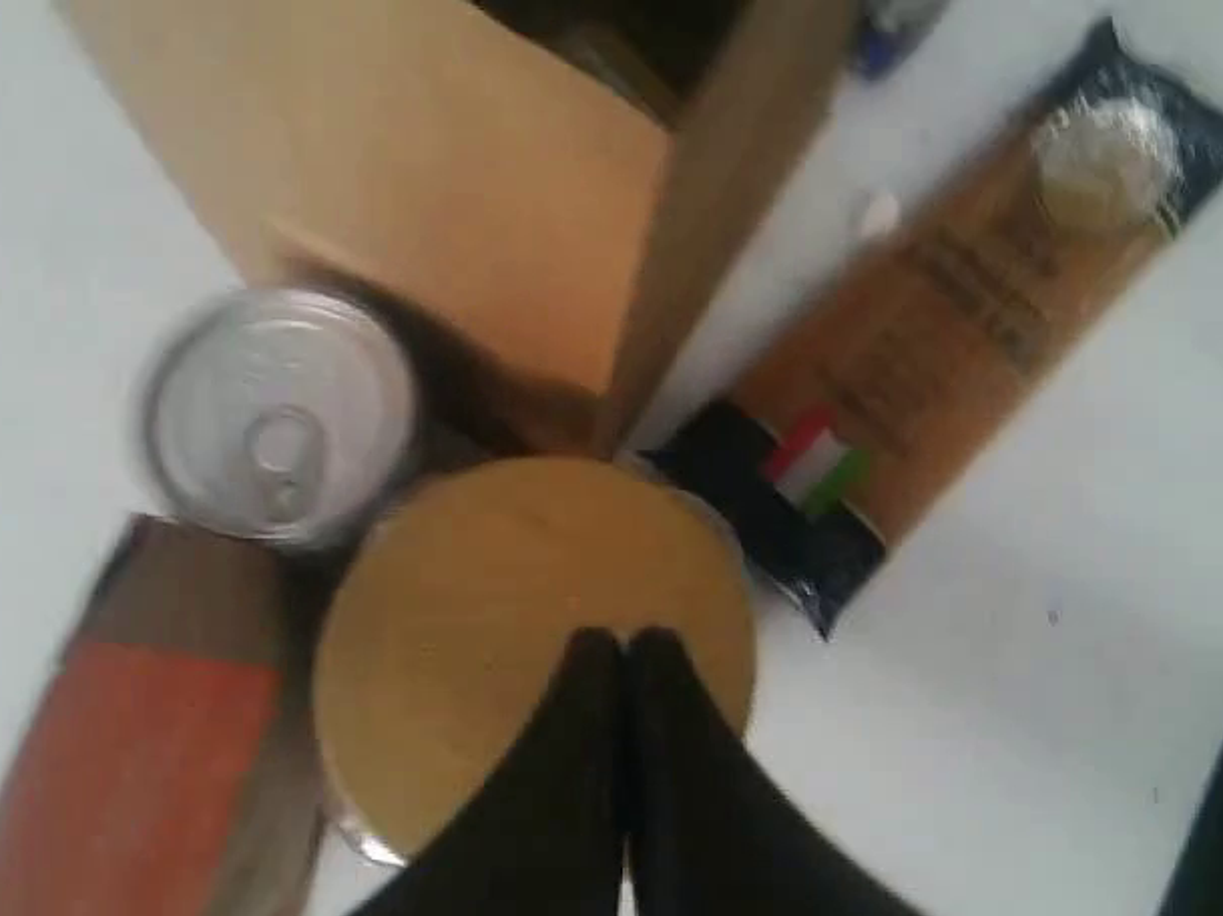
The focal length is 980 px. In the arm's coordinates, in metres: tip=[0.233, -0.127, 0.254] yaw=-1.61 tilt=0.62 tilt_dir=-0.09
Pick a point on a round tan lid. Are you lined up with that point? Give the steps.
Round tan lid: at (458, 607)
Where the gripper would land, going straight down: (591, 703)
Error right in the image ≈ -0.031 m
Error up in the image ≈ 0.019 m
Image right, in the arm's axes = (cos(yaw), sin(yaw)) = (cos(-1.61), sin(-1.61)) = (-0.039, -0.999)
Image up, in the arm's axes = (-sin(yaw), cos(yaw)) = (0.999, -0.039)
Move = error right · image right + error up · image up = -0.031 · (-0.039, -0.999) + 0.019 · (0.999, -0.039) = (0.020, 0.030) m
Goal = tip + move = (0.233, -0.127) + (0.020, 0.030) = (0.253, -0.097) m
Distance to move = √(0.020² + 0.030²) = 0.036 m
Lined up (within 0.02 m)? 0.036 ≥ 0.02, so no
